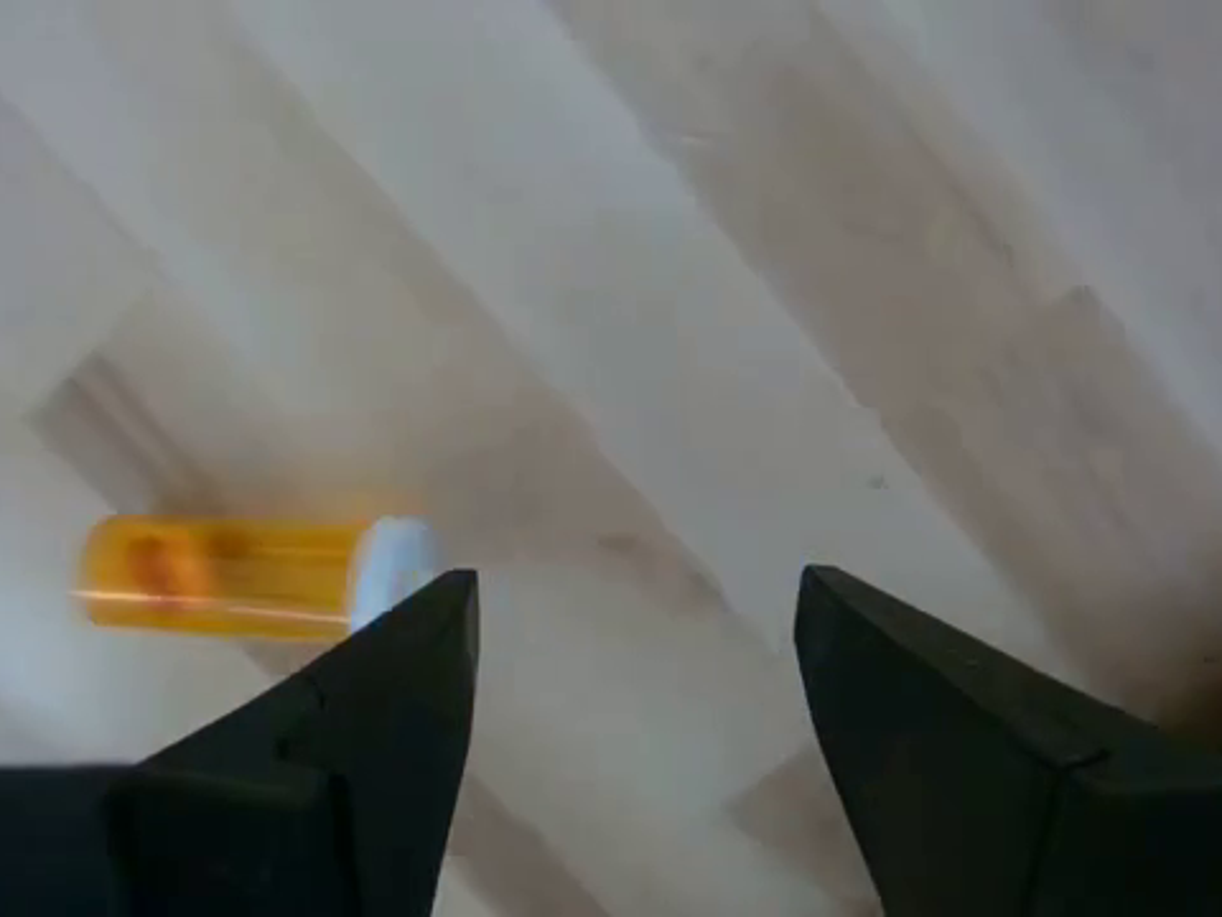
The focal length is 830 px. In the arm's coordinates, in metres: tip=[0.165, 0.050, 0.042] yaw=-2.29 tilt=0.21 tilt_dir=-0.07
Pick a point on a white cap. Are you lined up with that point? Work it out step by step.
White cap: at (398, 556)
Where the gripper would land: (655, 508)
Offset right in the picture ≈ -0.048 m
Offset up in the picture ≈ -0.007 m
Picture right, in the arm's axes = (cos(yaw), sin(yaw)) = (cos(-2.29), sin(-2.29)) = (-0.659, -0.752)
Picture up, in the arm's axes = (-sin(yaw), cos(yaw)) = (0.752, -0.659)
Move = offset right * picture right + offset up * picture up = -0.048 * (-0.659, -0.752) + (-0.007) * (0.752, -0.659) = (0.026, 0.041) m
Target = tip + move = (0.165, 0.050) + (0.026, 0.041) = (0.191, 0.091) m
Length of the move = sqrt(0.026^2 + 0.041^2) = 0.049 m
Lined up (within 0.02 m)? 0.049 >= 0.02, so no
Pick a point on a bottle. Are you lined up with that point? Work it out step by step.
Bottle: at (235, 576)
Where the gripper would land: (655, 508)
Offset right in the picture ≈ -0.081 m
Offset up in the picture ≈ -0.012 m
Picture right, in the arm's axes = (cos(yaw), sin(yaw)) = (cos(-2.29), sin(-2.29)) = (-0.659, -0.752)
Picture up, in the arm's axes = (-sin(yaw), cos(yaw)) = (0.752, -0.659)
Move = offset right * picture right + offset up * picture up = -0.081 * (-0.659, -0.752) + (-0.012) * (0.752, -0.659) = (0.044, 0.069) m
Target = tip + move = (0.165, 0.050) + (0.044, 0.069) = (0.209, 0.119) m
Length of the move = sqrt(0.044^2 + 0.069^2) = 0.082 m
Lined up (within 0.02 m)? 0.082 >= 0.02, so no
